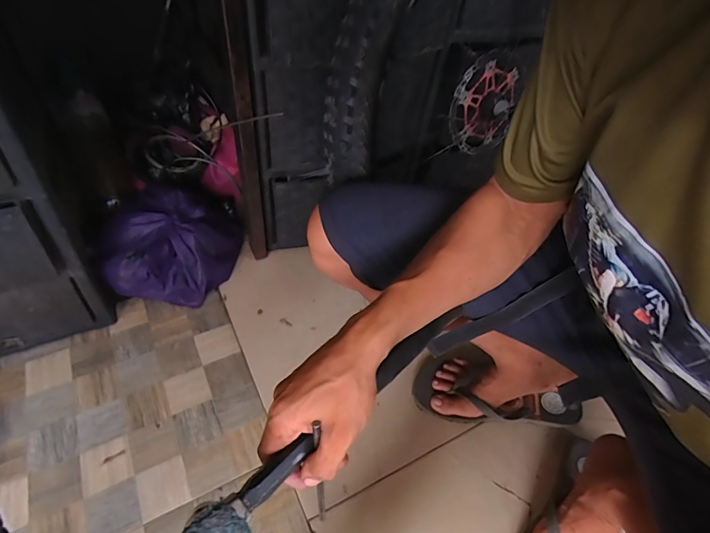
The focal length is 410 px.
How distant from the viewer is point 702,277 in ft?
0.696

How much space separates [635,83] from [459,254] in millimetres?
187

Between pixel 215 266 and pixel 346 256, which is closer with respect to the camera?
pixel 346 256

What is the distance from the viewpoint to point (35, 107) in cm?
72.7

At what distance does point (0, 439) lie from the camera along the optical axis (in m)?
0.603

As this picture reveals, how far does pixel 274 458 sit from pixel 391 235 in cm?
26.2

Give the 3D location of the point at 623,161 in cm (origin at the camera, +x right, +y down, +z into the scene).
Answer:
(15.4, -6.0, 23.3)

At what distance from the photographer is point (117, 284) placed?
2.279 ft

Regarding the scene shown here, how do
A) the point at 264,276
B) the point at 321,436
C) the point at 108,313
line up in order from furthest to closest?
the point at 264,276 > the point at 108,313 > the point at 321,436

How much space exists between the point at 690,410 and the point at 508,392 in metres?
0.423

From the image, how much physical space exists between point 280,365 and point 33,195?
446 millimetres

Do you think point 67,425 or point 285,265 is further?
point 285,265

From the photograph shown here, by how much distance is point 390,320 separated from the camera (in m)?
0.343

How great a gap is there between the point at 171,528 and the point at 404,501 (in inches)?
12.95

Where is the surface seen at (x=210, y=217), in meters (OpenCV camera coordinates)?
(-0.282, -0.095, 0.794)

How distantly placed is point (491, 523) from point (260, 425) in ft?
1.236

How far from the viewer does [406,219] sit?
470mm

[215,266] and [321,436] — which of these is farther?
[215,266]

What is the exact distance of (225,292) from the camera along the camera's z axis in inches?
32.66

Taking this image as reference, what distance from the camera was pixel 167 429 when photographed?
63.7 cm

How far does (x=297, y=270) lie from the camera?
2.773 feet

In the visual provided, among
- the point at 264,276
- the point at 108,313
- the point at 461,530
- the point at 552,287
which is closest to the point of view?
the point at 552,287

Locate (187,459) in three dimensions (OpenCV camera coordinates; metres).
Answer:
(-0.253, 0.290, 0.612)
